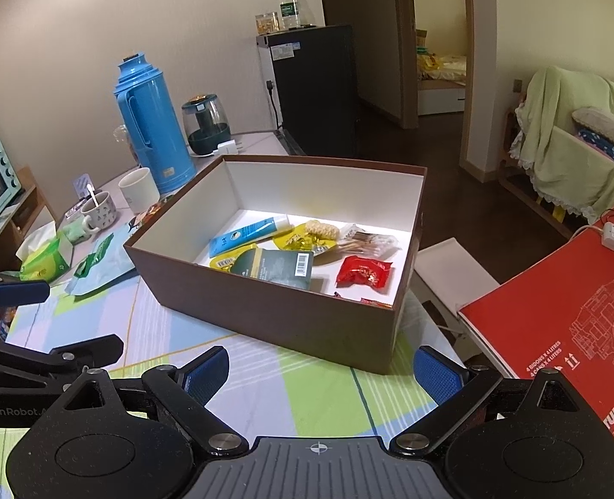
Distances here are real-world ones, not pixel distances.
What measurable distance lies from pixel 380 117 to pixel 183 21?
2397 millimetres

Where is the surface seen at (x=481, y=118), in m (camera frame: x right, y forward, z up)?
(1.095, 1.706, 0.858)

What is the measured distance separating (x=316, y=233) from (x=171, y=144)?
1.512 feet

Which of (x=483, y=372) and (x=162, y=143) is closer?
(x=483, y=372)

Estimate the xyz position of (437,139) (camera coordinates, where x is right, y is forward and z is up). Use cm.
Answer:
(110.3, 248.0, 96.4)

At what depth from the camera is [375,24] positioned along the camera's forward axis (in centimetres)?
234.7

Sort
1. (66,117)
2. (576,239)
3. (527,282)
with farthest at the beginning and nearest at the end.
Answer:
(66,117) > (576,239) > (527,282)

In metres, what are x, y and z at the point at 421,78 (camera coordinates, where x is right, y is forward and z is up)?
(1.097, 2.687, 1.709)

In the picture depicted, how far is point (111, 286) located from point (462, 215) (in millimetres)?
1743

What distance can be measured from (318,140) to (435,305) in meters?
0.71

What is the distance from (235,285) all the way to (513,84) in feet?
6.76

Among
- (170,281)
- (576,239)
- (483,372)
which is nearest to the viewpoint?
(483,372)

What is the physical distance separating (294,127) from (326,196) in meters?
0.69

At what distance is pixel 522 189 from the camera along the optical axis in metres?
1.74

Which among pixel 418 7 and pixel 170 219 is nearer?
pixel 170 219

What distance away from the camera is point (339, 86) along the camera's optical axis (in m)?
1.03

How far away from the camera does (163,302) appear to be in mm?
432

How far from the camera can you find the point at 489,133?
5.536 ft

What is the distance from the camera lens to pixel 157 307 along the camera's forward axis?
44.2 cm

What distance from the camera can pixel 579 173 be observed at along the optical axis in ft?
3.82

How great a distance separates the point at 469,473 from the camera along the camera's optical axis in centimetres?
4.0

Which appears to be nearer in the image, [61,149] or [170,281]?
[170,281]

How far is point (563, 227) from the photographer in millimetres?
1428
